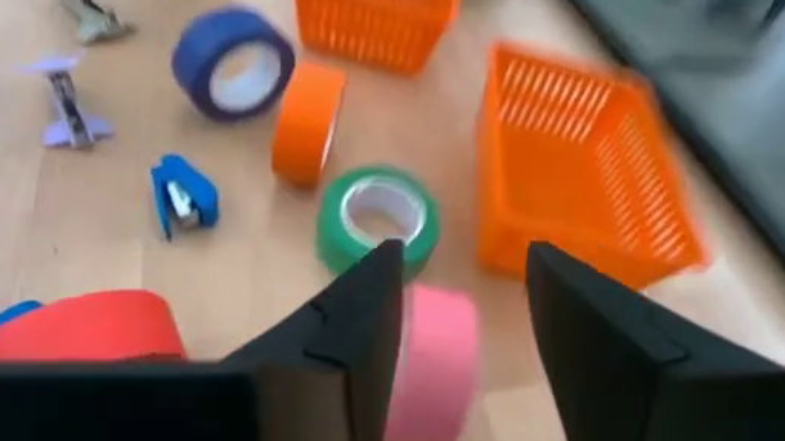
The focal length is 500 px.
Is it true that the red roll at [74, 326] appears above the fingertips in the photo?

No.

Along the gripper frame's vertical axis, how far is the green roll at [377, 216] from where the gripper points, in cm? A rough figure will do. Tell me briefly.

Move the gripper 6 centimeters down.

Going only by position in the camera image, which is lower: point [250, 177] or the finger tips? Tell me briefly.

The finger tips are lower in the camera image.

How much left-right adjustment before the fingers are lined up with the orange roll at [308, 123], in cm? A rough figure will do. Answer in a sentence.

Laterally, the orange roll at [308, 123] lies away from the gripper tips by 7 centimeters left.

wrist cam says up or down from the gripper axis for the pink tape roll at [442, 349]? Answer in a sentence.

To face the pink tape roll at [442, 349] head-on, the arm should shift in its camera frame down.

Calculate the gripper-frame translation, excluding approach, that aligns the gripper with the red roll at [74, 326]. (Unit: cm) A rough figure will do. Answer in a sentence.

In its own frame, the gripper should go toward the red roll at [74, 326] by 11 centimeters left and 4 centimeters down.

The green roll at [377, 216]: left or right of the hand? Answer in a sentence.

To line up with the green roll at [377, 216], the gripper must shift left.

